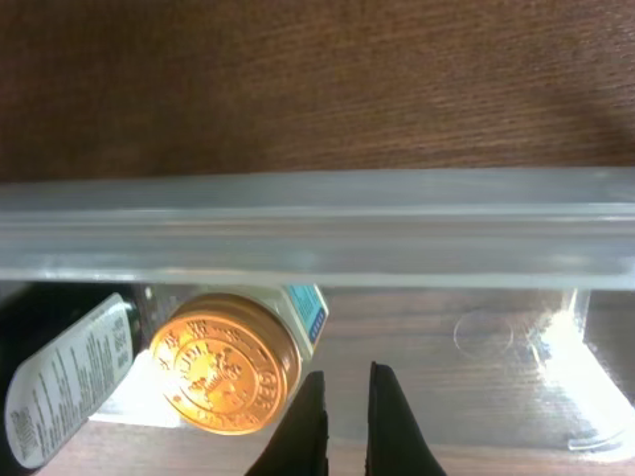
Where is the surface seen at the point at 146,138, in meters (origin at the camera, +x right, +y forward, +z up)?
(-0.062, 0.156, 0.036)

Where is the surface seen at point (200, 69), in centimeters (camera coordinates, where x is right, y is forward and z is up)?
(-3.9, 14.5, 5.7)

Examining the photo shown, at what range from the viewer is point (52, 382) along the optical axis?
0.13 metres

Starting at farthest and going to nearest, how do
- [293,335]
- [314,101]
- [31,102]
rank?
[31,102]
[314,101]
[293,335]

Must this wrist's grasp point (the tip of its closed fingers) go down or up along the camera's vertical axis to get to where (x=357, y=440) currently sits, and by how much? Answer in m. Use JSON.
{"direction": "down", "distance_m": 0.052}

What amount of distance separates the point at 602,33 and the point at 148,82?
0.14m

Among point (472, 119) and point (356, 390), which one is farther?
point (356, 390)

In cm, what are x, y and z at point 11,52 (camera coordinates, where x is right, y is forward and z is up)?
(-11.0, 15.6, 6.7)

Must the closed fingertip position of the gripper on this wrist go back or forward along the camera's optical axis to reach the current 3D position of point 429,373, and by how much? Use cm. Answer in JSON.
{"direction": "forward", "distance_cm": 7.0}

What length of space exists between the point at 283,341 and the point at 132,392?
4.73 inches

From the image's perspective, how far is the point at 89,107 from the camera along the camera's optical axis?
0.515 feet

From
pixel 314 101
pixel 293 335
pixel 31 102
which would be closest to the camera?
pixel 293 335

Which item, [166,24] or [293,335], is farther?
[166,24]

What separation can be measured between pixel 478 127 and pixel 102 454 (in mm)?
229

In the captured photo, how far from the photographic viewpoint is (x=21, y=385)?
12.1cm

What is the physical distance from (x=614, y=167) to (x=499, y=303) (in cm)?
5.7

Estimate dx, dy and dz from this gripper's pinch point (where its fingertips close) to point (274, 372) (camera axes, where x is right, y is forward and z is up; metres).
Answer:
(-0.014, 0.016, 0.000)

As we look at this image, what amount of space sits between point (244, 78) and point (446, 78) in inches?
2.57

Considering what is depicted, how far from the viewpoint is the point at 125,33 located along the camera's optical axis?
0.479ft

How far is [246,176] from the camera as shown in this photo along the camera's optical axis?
15.3cm

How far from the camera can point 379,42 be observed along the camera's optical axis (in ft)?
0.43

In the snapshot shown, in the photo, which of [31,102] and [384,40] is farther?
[31,102]

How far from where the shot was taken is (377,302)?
0.16 metres

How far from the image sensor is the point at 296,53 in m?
0.14

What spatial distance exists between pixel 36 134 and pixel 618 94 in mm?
200

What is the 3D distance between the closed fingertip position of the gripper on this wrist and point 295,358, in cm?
2.3

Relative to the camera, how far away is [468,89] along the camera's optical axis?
5.13 inches
